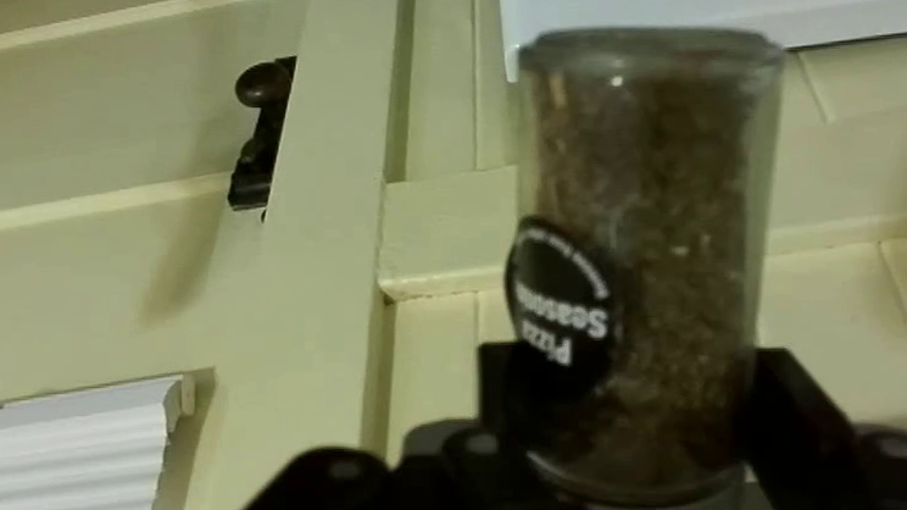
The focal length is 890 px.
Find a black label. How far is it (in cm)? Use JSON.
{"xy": [561, 299], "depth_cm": 14.0}
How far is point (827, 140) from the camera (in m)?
0.605
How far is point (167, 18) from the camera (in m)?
1.173
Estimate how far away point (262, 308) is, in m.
0.586
